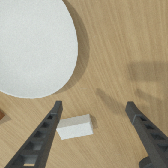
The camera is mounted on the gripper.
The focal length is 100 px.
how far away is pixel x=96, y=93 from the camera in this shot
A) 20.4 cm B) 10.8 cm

A

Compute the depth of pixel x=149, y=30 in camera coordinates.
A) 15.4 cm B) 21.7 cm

A

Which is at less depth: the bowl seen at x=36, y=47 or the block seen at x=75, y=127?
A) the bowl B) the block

A

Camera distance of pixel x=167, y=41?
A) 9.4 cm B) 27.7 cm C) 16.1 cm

C

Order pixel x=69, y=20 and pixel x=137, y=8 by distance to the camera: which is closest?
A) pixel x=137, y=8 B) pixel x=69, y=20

B

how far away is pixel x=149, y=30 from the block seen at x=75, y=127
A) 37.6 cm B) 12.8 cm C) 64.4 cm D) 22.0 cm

D

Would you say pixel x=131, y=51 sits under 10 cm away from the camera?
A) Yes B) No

B

